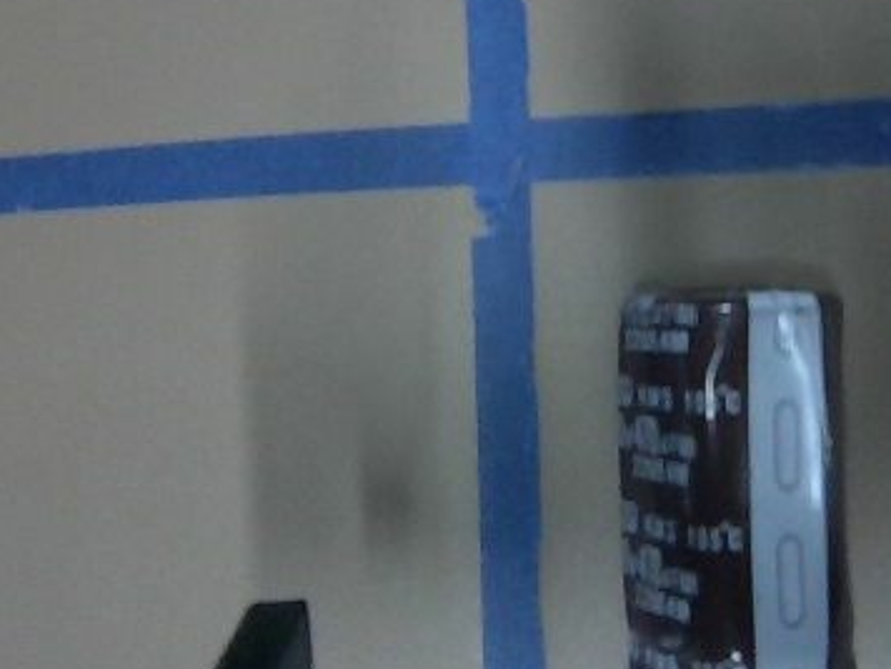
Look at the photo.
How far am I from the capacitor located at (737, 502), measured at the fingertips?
Around 3.2 cm to the capacitor located at (737, 502).
